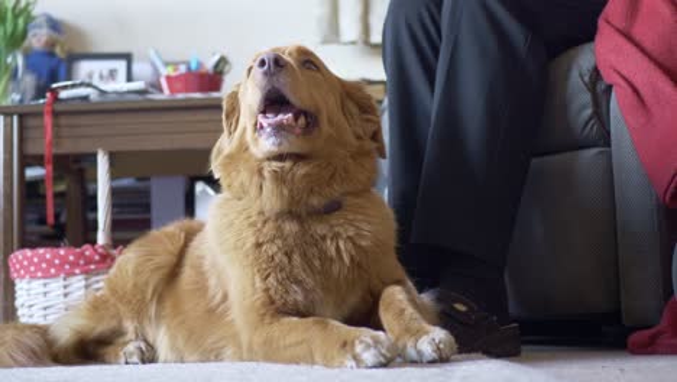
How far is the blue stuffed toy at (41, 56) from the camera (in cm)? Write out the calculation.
Opposite edges: (46, 12), (43, 97)
Actual size ≈ 39.2 cm
Size in pixels = √((46 - 43)² + (97 - 12)²) = 85 px
Focal length ≈ 860 px
Depth = focal length × actual size / size in pixels = 860 × 39.2 / 85 = 396.6 cm
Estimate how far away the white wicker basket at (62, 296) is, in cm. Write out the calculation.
Opposite edges: (14, 293), (103, 284)
Actual size ≈ 24.8 cm
Size in pixels = √((103 - 14)² + (293 - 284)²) = 89 px
Depth = focal length × actual size / size in pixels = 860 × 24.8 / 89 = 239.6 cm
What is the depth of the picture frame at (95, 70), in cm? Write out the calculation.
Opposite edges: (66, 68), (131, 67)
Actual size ≈ 30.5 cm
Size in pixels = √((131 - 66)² + (68 - 67)²) = 65 px
Depth = focal length × actual size / size in pixels = 860 × 30.5 / 65 = 403.5 cm
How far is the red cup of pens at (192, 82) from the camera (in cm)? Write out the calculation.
Opposite edges: (161, 84), (223, 81)
Actual size ≈ 21.5 cm
Size in pixels = √((223 - 161)² + (84 - 81)²) = 62 px
Depth = focal length × actual size / size in pixels = 860 × 21.5 / 62 = 298.2 cm
